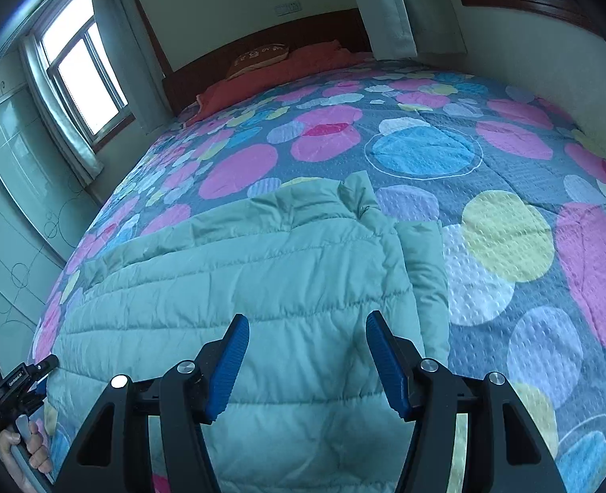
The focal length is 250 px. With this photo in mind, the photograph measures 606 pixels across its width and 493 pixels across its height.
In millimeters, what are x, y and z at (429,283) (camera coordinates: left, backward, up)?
(-84, -146, -24)

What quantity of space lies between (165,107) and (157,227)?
60.82 inches

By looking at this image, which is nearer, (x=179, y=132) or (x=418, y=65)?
(x=418, y=65)

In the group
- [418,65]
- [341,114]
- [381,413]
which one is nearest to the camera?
[381,413]

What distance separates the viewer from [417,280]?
5.96 inches

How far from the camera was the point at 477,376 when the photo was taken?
11.0cm

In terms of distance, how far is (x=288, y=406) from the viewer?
11.8 cm

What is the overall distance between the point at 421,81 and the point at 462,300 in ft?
2.204

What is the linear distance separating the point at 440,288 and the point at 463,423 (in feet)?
0.300

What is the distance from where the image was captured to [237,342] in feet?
0.339

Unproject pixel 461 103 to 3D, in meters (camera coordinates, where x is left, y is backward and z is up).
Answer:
(-0.320, -0.360, 0.298)

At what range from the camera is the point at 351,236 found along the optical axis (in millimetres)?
185

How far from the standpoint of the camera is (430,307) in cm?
13.6

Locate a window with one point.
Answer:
(80, 81)

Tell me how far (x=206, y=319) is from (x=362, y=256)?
12.2 cm

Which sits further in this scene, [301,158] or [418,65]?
[418,65]

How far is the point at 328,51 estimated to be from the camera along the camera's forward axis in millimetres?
1020

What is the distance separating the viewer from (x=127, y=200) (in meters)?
0.610
